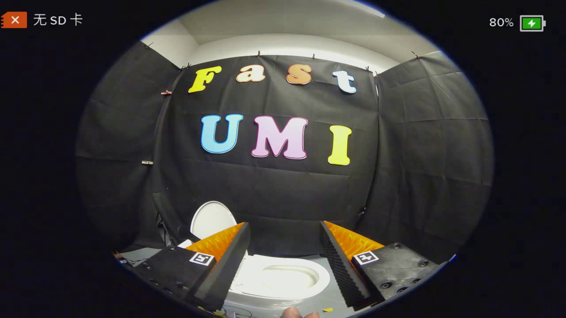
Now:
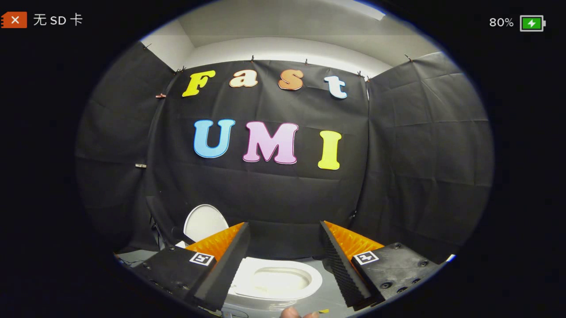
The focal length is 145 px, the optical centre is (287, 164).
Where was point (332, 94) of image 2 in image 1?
[341, 88]
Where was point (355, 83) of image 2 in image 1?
[364, 78]
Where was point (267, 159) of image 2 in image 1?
[276, 154]
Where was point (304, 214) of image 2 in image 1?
[313, 210]
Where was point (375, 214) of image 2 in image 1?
[385, 211]
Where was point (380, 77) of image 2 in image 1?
[388, 73]
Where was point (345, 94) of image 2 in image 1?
[354, 89]
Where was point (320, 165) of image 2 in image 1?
[330, 160]
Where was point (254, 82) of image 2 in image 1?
[262, 77]
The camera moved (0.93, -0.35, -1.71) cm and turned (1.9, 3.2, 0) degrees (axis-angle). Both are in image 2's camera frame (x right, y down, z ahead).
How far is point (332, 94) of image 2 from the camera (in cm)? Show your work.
Same point in image 1: (341, 88)
Lens distortion: too large to triangulate
Estimated depth ≈ 97.6 cm
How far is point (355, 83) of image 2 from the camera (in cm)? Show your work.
Same point in image 1: (364, 78)
Lens distortion: too large to triangulate
Estimated depth ≈ 99.1 cm
